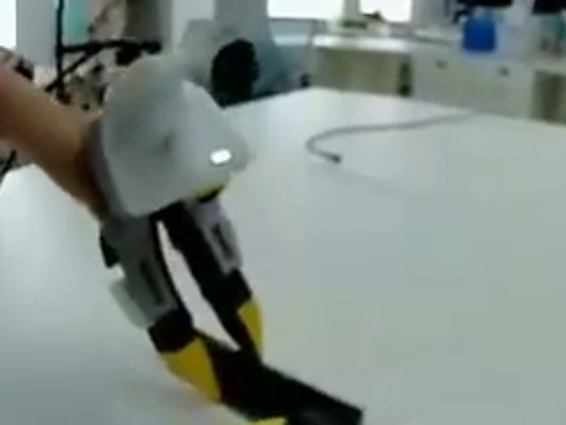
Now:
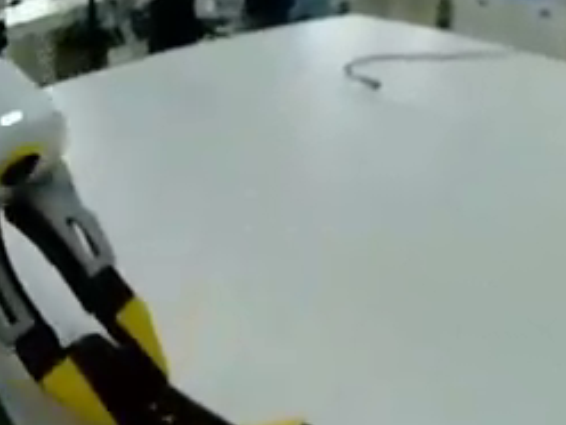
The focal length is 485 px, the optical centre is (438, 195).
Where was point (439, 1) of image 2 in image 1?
[399, 67]
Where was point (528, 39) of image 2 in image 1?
[488, 100]
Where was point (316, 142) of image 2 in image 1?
[285, 219]
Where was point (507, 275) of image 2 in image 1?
[475, 335]
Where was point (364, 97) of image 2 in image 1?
[327, 171]
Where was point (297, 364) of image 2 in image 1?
out of view
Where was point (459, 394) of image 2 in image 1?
out of view
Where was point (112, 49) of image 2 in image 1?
hidden
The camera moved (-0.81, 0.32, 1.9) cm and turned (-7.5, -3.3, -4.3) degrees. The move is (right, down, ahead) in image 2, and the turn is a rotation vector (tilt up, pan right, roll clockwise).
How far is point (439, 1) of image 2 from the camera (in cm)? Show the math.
In image 1: (399, 67)
Lens distortion: too large to triangulate
Depth ≈ 349.1 cm
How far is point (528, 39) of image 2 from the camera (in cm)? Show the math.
In image 1: (488, 100)
Lens distortion: too large to triangulate
Depth ≈ 265.6 cm
